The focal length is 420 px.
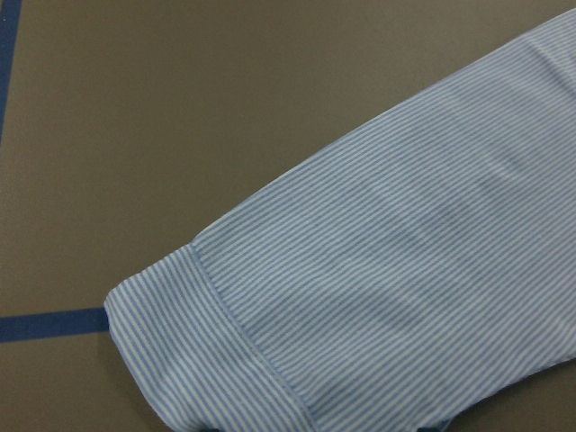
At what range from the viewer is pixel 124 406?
15.8 cm

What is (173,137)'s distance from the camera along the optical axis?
207 mm

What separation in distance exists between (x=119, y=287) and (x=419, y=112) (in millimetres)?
177

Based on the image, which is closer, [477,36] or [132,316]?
[132,316]

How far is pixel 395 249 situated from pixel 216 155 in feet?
0.320

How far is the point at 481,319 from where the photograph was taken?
0.619ft

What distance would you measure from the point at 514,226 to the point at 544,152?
54 millimetres

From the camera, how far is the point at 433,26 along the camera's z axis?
0.854ft

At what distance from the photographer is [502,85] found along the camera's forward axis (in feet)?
0.811

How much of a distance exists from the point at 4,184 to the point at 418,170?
19.7cm

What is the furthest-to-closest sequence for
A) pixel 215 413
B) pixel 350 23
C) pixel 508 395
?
1. pixel 350 23
2. pixel 508 395
3. pixel 215 413

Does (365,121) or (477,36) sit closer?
(365,121)

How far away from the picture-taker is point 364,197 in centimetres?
20.5

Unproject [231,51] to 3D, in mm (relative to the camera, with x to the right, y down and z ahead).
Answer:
(-32, -93, 233)

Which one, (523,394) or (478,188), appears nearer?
(523,394)

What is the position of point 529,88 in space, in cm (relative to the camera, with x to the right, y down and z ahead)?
(14.4, -7.8, 25.0)

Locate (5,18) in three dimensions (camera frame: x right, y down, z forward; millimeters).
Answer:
(-152, -107, 223)

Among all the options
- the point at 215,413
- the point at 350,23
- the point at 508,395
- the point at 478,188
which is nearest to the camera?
the point at 215,413

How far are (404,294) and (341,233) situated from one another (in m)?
0.039

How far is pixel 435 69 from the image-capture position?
0.809ft

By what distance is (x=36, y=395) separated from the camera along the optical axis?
156 mm

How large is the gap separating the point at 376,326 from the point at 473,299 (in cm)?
4.9

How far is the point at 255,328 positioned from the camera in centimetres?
17.4
